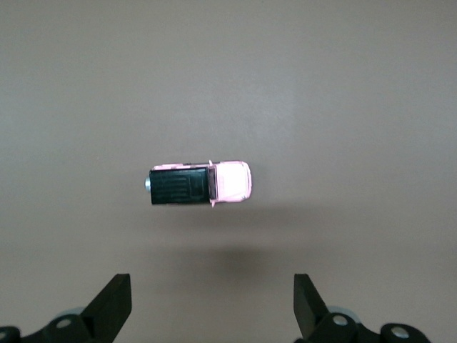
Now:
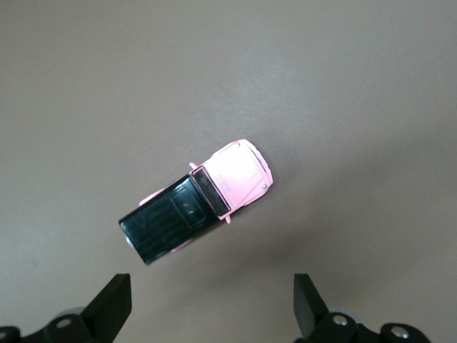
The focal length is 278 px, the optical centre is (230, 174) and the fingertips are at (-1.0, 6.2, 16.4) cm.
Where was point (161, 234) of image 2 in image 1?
[171, 192]
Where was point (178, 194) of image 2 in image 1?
[195, 175]
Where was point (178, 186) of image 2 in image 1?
[197, 170]
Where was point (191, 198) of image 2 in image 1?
[201, 181]
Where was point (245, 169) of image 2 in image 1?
[238, 181]
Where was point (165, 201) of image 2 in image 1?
[185, 174]
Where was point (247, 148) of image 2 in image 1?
[245, 169]
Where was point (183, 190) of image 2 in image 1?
[199, 174]
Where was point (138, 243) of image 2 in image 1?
[154, 189]
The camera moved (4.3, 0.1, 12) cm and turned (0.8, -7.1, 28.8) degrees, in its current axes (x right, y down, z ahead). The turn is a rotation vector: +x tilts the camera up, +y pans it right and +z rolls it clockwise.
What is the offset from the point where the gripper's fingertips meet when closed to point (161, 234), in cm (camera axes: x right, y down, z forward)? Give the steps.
Same point in image 1: (171, 192)
Lens distortion: small
With the camera's turn undone = (171, 192) rotated by (-0.8, 7.1, -28.8) degrees = (221, 213)
Shift in x = 221 - 161 = 60 px
Pixels from centre = 221 - 230 = -9 px
Depth = (focal length * move right - pixels from centre * move ahead) / shift = (278 * 4.3 - (-9) * 12) / 60 = (1195.4 - (-108)) / 60 = 1303.4 / 60 = 21.7 cm
Right of the camera = (x - centre x) * depth / focal length = (161 - 230) * 21.7 / 278 = -5.4 cm
Down from the camera = (y - centre y) * depth / focal length = (234 - 174) * 21.7 / 278 = 4.7 cm
From the fingertips = (right, down, depth) - fingertips = (-5.4, 4.7, 21.7) - (-1.0, 6.2, 16.4) = (-4.4, -1.5, 5.3) cm
If I closed now, would that point be between the fingertips? no
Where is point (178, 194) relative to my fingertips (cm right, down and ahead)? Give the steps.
Same point in image 1: (195, 175)
Lens distortion: small
With the camera's turn undone = (195, 175) rotated by (-0.8, 7.1, -28.8) degrees = (234, 187)
Shift in x = 234 - 178 = 56 px
Pixels from centre = 234 - 230 = 4 px
Depth = (focal length * move right - pixels from centre * move ahead) / shift = (278 * 4.3 - 4 * 12) / 56 = (1195.4 - 48) / 56 = 1147.4 / 56 = 20.5 cm
Right of the camera = (x - centre x) * depth / focal length = (178 - 230) * 20.5 / 278 = -3.8 cm
Down from the camera = (y - centre y) * depth / focal length = (194 - 174) * 20.5 / 278 = 1.5 cm
From the fingertips = (right, down, depth) - fingertips = (-3.8, 1.5, 20.5) - (-1.0, 6.2, 16.4) = (-2.8, -4.7, 4.1) cm
If I closed now, would that point be between the fingertips? no
